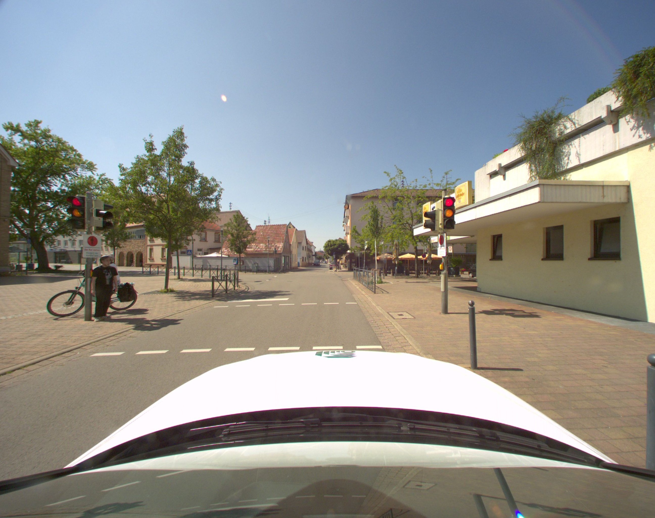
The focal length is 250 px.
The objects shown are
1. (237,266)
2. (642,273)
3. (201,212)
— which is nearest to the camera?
(642,273)

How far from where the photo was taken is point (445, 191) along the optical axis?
6502 millimetres

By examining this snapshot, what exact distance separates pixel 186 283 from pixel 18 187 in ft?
77.3

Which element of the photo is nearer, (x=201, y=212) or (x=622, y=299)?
(x=622, y=299)

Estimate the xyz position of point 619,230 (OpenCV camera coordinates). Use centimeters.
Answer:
(671, -61, 572)

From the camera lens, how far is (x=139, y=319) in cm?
650

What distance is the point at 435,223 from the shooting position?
20.8ft

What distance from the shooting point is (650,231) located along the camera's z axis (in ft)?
17.0

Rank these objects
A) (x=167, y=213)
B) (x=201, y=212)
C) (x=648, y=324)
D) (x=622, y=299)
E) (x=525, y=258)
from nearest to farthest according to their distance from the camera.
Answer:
1. (x=648, y=324)
2. (x=622, y=299)
3. (x=525, y=258)
4. (x=201, y=212)
5. (x=167, y=213)

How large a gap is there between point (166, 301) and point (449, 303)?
10.2 m

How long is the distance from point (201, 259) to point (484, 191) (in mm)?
37241

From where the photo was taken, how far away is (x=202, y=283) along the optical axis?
17.8 metres

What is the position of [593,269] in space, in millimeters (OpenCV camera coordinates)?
(6675, 310, 6254)

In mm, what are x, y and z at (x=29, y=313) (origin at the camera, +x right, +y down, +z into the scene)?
(-8714, 1598, 7067)

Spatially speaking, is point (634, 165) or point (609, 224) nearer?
point (634, 165)

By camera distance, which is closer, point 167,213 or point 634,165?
point 634,165

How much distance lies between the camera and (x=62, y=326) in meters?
5.75

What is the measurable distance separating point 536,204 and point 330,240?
33.5 metres

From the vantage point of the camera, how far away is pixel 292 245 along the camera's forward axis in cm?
4628

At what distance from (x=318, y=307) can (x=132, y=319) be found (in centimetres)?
504

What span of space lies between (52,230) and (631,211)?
43727mm

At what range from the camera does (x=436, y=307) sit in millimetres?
7154

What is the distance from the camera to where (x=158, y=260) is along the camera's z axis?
136 ft
